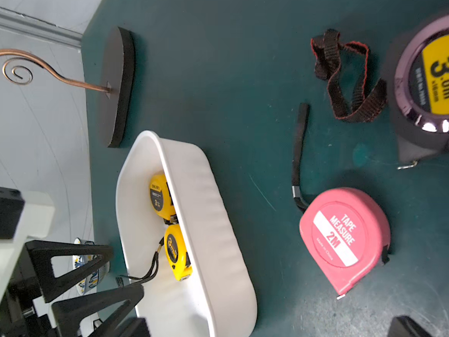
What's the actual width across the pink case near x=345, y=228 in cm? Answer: 5.7 cm
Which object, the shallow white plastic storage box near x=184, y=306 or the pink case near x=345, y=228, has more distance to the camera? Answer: the shallow white plastic storage box
